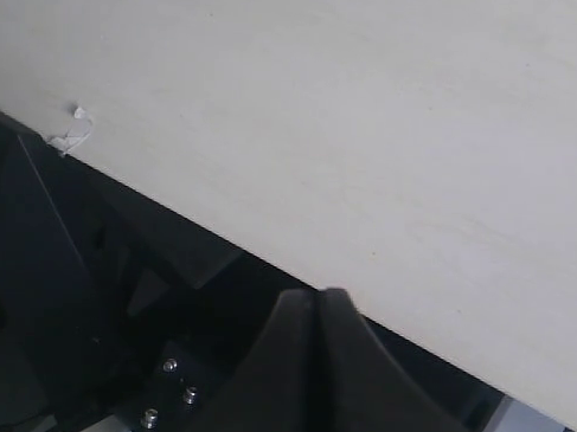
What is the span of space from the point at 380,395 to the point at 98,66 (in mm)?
451

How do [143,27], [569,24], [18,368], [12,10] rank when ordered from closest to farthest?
[569,24]
[143,27]
[12,10]
[18,368]

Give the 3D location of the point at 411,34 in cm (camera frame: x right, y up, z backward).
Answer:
(7.8, 11.5, -36.2)

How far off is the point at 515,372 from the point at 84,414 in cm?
37.4

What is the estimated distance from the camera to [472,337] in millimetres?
356

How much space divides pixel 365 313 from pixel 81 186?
0.28m

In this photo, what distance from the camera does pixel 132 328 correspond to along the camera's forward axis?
558 millimetres

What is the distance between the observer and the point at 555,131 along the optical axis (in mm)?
330

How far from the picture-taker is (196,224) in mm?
464

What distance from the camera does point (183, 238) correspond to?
0.58m

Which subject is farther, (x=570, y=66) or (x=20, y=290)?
(x=20, y=290)

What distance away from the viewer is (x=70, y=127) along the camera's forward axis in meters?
0.49

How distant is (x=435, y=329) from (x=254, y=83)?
20.7cm

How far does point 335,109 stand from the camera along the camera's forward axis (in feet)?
1.27

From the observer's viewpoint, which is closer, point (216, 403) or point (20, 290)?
point (216, 403)

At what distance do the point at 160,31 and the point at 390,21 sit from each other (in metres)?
0.18

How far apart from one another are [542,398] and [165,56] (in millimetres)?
346

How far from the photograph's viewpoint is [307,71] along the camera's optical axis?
39.5 centimetres

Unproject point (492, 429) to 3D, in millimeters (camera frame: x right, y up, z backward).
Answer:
(232, -241, -682)

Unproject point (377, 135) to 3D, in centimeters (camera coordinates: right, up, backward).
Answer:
(5.8, 5.2, -37.6)

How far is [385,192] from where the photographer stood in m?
0.38

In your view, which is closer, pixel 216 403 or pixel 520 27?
pixel 216 403

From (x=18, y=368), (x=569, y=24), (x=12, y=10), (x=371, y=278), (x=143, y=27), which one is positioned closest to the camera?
(x=569, y=24)
